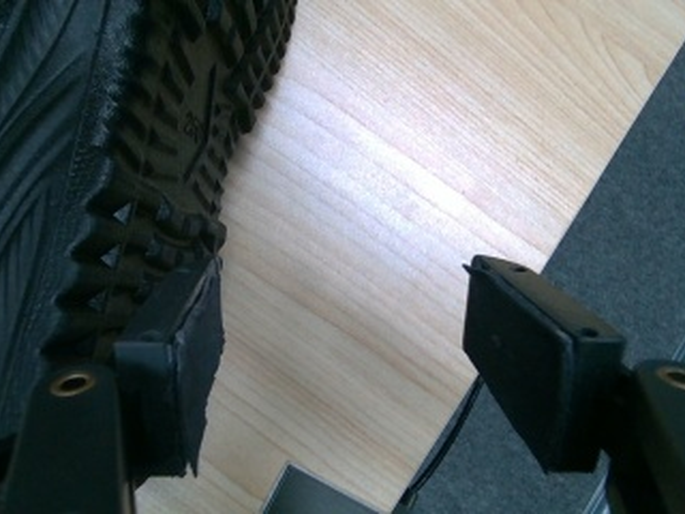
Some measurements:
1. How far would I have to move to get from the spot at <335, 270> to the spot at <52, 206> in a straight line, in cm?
approximately 11.2 cm
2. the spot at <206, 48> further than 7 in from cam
no
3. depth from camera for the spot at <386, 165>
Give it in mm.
approximately 194 mm
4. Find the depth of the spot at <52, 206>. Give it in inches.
approximately 3.4 in
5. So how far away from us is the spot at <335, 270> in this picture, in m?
approximately 0.184 m
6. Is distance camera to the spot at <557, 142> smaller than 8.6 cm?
no
